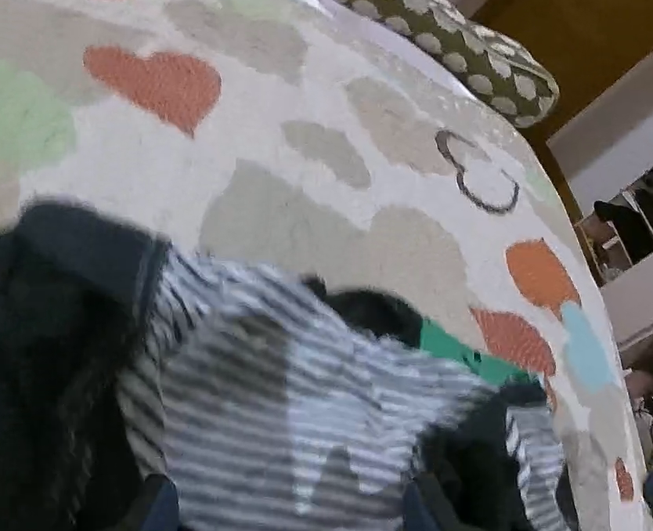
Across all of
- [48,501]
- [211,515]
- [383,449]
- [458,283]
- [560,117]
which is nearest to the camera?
[48,501]

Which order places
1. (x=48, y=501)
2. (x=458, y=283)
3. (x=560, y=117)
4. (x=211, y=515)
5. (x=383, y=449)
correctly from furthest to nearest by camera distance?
(x=560, y=117) > (x=458, y=283) > (x=383, y=449) > (x=211, y=515) > (x=48, y=501)

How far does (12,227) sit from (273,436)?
0.114 metres

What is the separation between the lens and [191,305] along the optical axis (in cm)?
16.0

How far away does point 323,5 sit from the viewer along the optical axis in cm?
56.0

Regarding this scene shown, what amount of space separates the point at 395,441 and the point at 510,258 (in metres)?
0.252

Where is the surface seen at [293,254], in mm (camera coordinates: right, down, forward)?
(-17, -6, 243)

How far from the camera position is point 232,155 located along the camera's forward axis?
10.38 inches

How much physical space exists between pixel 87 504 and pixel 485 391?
19.6cm

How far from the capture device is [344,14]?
576 millimetres

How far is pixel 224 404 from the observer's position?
6.28 inches

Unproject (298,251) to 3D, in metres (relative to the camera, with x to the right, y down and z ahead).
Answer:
(-0.014, -0.007, 0.246)

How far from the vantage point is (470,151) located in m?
0.474

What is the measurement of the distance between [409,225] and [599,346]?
25.2cm

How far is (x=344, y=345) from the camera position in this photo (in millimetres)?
199

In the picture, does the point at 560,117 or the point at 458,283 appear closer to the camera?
the point at 458,283

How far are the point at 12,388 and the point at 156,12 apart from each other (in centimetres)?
32.2

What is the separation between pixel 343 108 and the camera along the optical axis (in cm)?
37.8

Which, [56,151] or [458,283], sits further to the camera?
[458,283]

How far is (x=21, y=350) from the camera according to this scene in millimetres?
100

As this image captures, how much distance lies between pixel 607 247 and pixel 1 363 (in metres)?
2.402

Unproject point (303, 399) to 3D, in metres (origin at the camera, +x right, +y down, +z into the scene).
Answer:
(-0.009, 0.051, 0.180)
